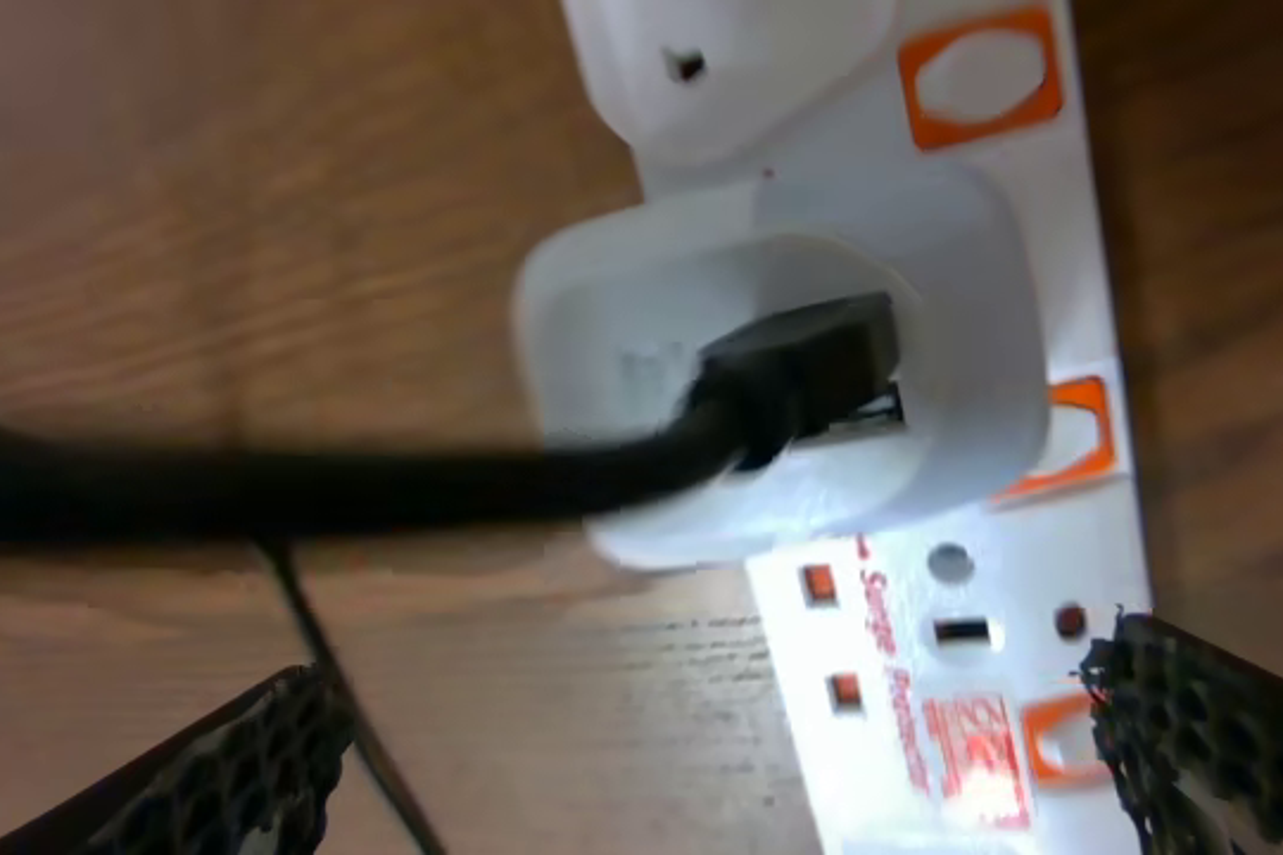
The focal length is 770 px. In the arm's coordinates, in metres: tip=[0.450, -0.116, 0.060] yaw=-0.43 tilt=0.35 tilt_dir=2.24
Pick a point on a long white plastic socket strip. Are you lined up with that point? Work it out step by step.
Long white plastic socket strip: at (920, 613)
Spot straight below the gripper: (770, 552)
Gap right in the picture ≈ 0.027 m
Gap up in the picture ≈ -0.008 m
Picture right, in the arm's axes = (cos(yaw), sin(yaw)) = (cos(-0.43), sin(-0.43)) = (0.909, -0.417)
Picture up, in the arm's axes = (-sin(yaw), cos(yaw)) = (0.417, 0.909)
Move = gap right × picture right + gap up × picture up = 0.027 × (0.909, -0.417) + (-0.008) × (0.417, 0.909) = (0.021, -0.019) m
Goal = tip + move = (0.450, -0.116) + (0.021, -0.019) = (0.471, -0.135) m
Length of the move = √(0.021² + (-0.019)²) = 0.028 m
Lined up (within 0.02 m)? 0.028 ≥ 0.02, so no
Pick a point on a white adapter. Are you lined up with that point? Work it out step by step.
White adapter: at (661, 274)
Spot straight below the gripper: (770, 552)
Gap right in the picture ≈ -0.008 m
Gap up in the picture ≈ 0.050 m
Picture right, in the arm's axes = (cos(yaw), sin(yaw)) = (cos(-0.43), sin(-0.43)) = (0.909, -0.417)
Picture up, in the arm's axes = (-sin(yaw), cos(yaw)) = (0.417, 0.909)
Move = gap right × picture right + gap up × picture up = -0.008 × (0.909, -0.417) + 0.050 × (0.417, 0.909) = (0.014, 0.049) m
Goal = tip + move = (0.450, -0.116) + (0.014, 0.049) = (0.464, -0.067) m
Length of the move = √(0.014² + 0.049²) = 0.051 m
Lined up (within 0.02 m)? 0.051 ≥ 0.02, so no
